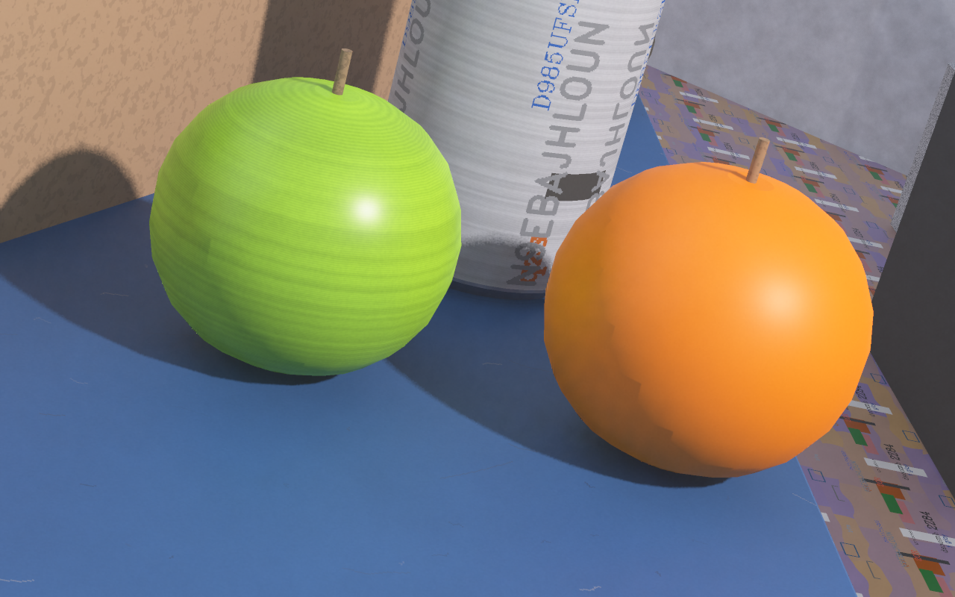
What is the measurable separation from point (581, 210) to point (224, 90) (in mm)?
109

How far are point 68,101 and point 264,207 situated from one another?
0.093 meters

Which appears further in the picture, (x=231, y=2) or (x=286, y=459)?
(x=231, y=2)

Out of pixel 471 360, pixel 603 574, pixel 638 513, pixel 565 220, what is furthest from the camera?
pixel 565 220

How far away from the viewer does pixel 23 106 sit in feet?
1.451

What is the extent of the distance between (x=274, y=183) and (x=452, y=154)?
10.1 cm

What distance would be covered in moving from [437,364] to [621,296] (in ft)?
0.232

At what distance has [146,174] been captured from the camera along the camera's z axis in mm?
503

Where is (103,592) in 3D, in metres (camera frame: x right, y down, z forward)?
(-0.067, 0.053, 0.331)

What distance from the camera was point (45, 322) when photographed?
422 mm

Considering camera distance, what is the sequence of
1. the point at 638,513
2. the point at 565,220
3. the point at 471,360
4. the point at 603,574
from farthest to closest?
the point at 565,220
the point at 471,360
the point at 638,513
the point at 603,574

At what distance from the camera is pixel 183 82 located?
0.502m

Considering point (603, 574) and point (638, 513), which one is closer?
point (603, 574)

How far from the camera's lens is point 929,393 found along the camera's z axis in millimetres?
2779

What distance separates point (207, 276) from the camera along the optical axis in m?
0.397

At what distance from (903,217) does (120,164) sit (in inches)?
104.98

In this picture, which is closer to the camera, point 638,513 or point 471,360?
point 638,513

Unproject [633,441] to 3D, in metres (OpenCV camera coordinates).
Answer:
(0.035, 0.032, 0.410)

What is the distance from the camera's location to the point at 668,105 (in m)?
4.164

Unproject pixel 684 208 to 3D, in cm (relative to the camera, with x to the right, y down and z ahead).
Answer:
(4.5, -2.0, 40.3)

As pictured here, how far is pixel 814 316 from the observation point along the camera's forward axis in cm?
39.7

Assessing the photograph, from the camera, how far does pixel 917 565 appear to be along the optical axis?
2.407 meters

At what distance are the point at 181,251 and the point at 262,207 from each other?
0.024 meters
